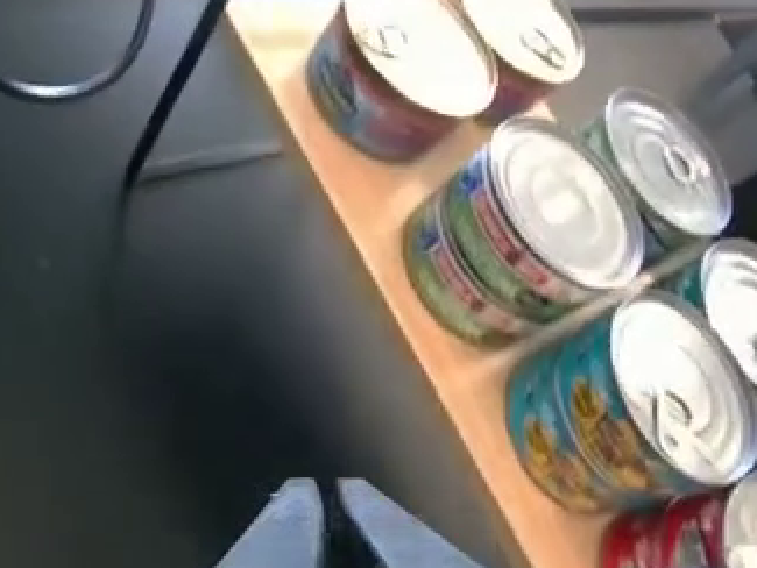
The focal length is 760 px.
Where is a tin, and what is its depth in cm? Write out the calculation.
Position in the image: (641, 136)
Edge pixels: (620, 89), (698, 238)
Apparent span = sqrt((698 - 620)^2 + (238 - 89)^2) = 168 px
Real span ≈ 8.6 cm
Depth = focal length * real span / apparent span = 760 * 8.6 / 168 = 38.9 cm
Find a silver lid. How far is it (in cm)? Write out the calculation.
Position in the image: (688, 403)
Edge pixels: (636, 297), (729, 482)
Apparent span = sqrt((729 - 636)^2 + (482 - 297)^2) = 207 px
Real span ≈ 8.3 cm
Depth = focal length * real span / apparent span = 760 * 8.3 / 207 = 30.5 cm
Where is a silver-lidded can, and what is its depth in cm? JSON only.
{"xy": [755, 301], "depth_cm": 36.3}
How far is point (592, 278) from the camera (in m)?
0.31
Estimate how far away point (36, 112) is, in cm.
47.4
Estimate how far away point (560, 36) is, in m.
0.41
